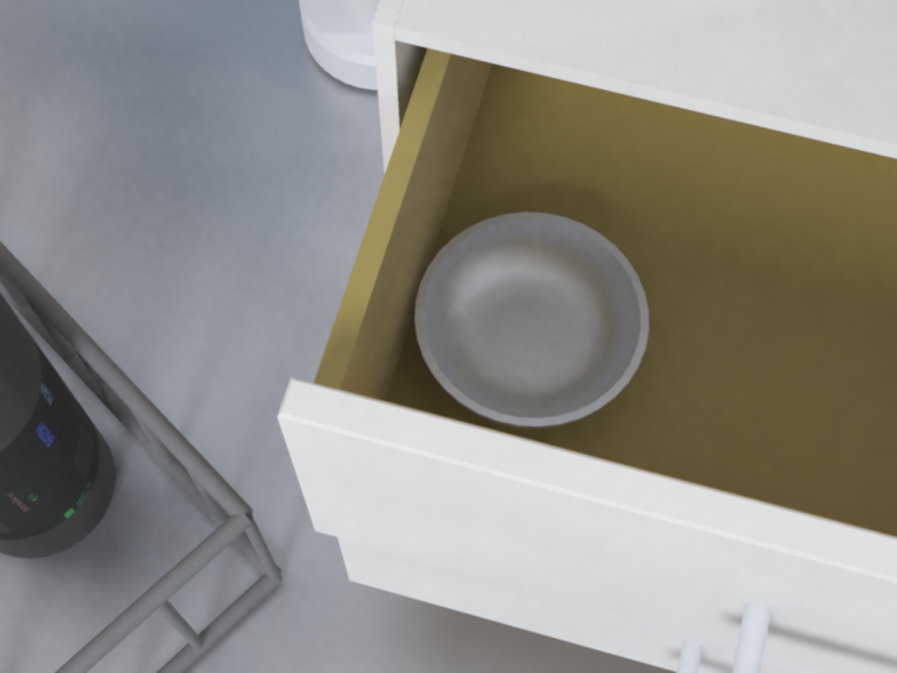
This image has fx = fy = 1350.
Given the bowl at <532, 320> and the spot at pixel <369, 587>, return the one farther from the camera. The spot at pixel <369, 587> lies farther out.
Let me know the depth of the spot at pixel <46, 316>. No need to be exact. Its depth is about 669 millimeters.
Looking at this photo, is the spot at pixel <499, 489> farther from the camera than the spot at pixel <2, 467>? no
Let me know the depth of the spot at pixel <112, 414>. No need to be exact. About 786 millimeters from the camera.
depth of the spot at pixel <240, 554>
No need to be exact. The spot at pixel <240, 554> sits about 754 millimeters away.
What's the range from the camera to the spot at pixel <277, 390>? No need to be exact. Close to 793 millimeters.
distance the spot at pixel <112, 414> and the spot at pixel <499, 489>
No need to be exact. Approximately 463 millimeters.
